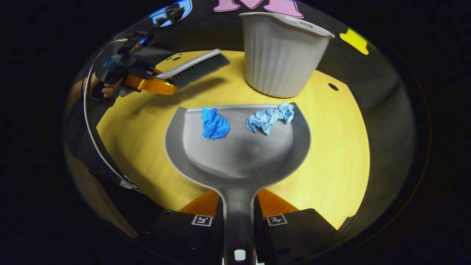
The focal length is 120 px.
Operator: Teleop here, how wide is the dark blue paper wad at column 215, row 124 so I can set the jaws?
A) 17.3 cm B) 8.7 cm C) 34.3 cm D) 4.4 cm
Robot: D
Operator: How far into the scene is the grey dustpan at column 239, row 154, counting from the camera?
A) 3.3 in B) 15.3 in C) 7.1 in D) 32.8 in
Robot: C
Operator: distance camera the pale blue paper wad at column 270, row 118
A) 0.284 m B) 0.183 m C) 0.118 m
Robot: B
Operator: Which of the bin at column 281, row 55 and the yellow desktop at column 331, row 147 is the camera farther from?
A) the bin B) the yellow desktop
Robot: B
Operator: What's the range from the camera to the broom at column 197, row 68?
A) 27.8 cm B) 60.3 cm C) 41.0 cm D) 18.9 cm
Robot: D
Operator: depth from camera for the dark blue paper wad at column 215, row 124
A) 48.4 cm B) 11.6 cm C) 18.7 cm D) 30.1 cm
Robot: C
